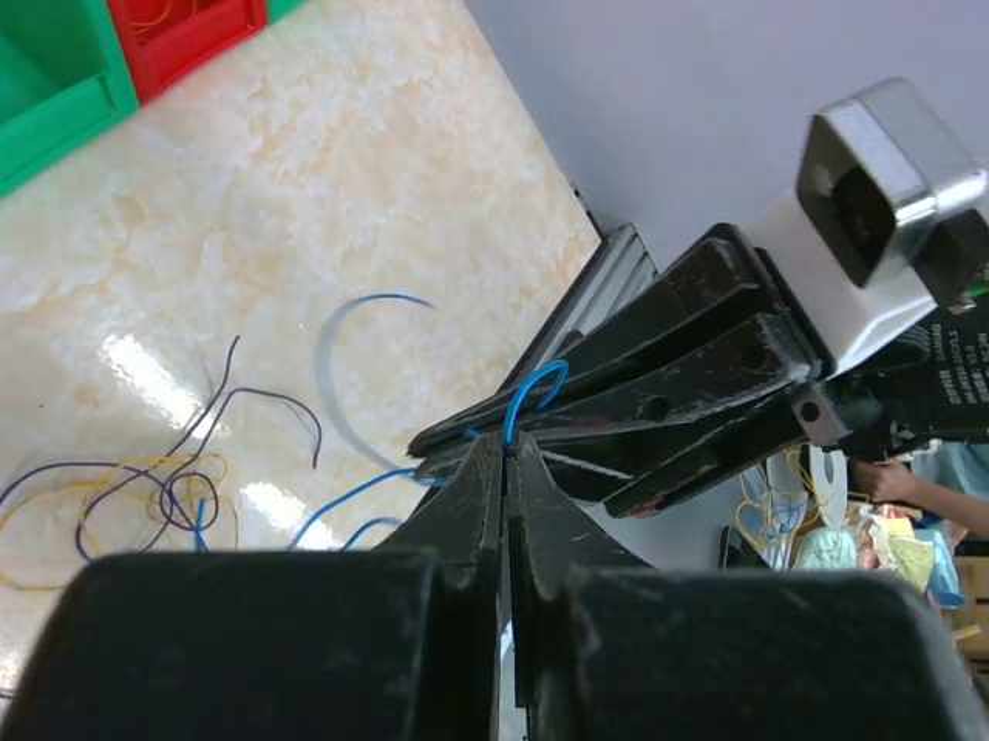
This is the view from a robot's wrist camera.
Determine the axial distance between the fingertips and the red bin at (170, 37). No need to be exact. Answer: About 29 cm along the axis.
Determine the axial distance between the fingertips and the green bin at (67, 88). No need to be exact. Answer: About 22 cm along the axis.
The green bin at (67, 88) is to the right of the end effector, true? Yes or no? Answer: No.
